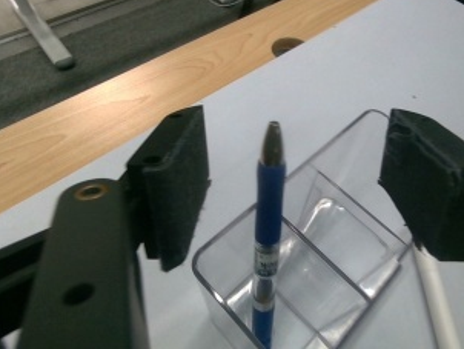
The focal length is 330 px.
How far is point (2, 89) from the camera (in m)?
1.117
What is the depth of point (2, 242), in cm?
22.2
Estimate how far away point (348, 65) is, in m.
0.367
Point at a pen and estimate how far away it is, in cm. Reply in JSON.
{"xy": [272, 157], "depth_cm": 12.6}
